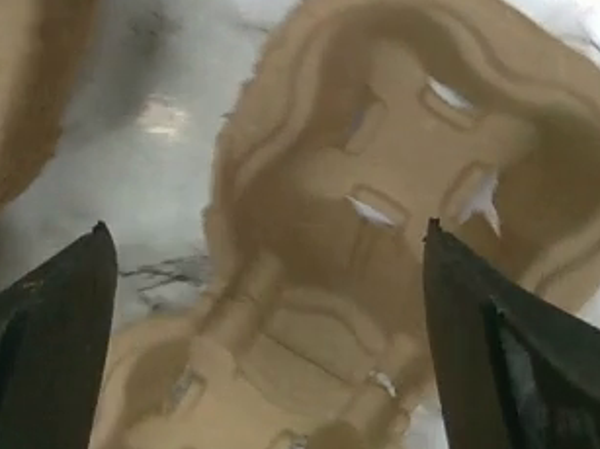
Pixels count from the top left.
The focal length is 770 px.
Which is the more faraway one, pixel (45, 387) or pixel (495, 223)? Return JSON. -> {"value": "pixel (495, 223)"}
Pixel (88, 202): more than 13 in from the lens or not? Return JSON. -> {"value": false}
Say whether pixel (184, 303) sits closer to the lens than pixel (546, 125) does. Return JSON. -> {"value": false}
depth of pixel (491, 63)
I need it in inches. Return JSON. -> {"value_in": 7.2}
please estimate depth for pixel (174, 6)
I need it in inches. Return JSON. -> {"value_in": 9.0}
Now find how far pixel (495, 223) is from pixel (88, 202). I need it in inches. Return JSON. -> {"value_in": 5.1}
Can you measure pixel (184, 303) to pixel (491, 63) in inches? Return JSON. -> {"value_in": 5.2}
